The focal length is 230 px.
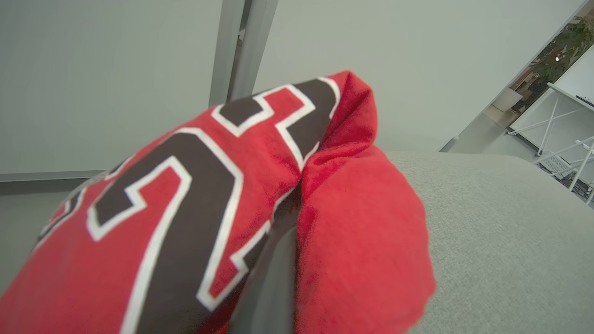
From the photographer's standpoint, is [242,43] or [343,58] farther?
[343,58]

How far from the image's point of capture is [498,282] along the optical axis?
190mm

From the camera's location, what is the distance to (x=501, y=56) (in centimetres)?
69.7

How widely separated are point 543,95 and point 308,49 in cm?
346.1

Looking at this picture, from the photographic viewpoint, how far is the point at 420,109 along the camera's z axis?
724mm

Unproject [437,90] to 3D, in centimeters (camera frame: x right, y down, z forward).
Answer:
(43.2, -23.1, 68.8)

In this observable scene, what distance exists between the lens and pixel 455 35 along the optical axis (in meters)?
0.557

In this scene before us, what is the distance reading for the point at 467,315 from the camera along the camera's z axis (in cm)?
15.5

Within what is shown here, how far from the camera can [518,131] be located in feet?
9.045

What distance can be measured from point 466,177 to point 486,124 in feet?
11.153

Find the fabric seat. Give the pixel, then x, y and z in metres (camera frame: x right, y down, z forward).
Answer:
(511, 222), at (0.278, 0.073, 0.284)

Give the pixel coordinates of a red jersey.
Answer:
(362,222)

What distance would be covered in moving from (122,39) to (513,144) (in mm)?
3665

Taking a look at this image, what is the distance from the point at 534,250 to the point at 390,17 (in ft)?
1.498

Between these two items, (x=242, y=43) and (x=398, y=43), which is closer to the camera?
(x=242, y=43)

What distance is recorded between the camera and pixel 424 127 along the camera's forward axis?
0.807 metres

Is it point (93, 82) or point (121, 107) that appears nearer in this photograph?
point (93, 82)

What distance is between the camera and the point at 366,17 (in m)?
0.436

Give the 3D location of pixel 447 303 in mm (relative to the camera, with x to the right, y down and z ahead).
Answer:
(107, 98, 158)
